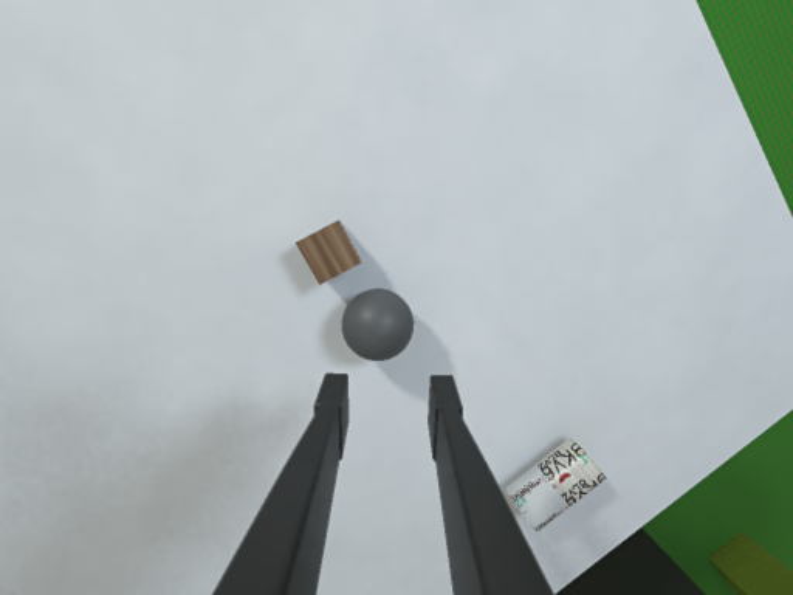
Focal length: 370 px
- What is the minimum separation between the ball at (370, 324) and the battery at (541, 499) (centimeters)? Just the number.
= 14.0
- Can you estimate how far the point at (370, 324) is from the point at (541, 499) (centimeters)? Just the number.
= 17.6
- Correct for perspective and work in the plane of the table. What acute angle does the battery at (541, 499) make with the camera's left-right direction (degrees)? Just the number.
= 38
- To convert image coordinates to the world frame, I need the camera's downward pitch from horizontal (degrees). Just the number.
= 76
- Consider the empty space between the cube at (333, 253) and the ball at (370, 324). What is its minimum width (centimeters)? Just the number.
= 1.6
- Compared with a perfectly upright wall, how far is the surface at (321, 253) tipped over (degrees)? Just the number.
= 90
